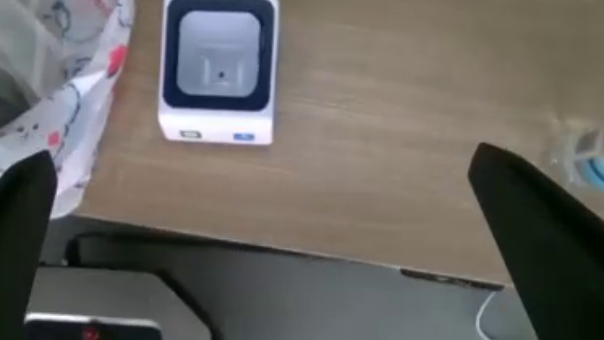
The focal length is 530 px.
1. Is distance camera to point (251, 258) smaller than 0.5 m?
no
2. How far does the camera sit from point (196, 190)? I need it in metres.
Maybe 0.461 m.
3. How far does the camera sit from point (463, 130)? I need it in metres.
Depth: 0.490 m.
4. how about point (334, 28), is it farther than 0.37 m from the camera
yes
5. Can you measure point (227, 300) to point (334, 28)? I need it in metres.
Approximately 0.818 m.
6. Point (376, 185) is how far from the camera? I need it in metres.
Around 0.476 m.
7. depth from camera for point (227, 300)
I need it in metres.
Estimated at 1.167 m.
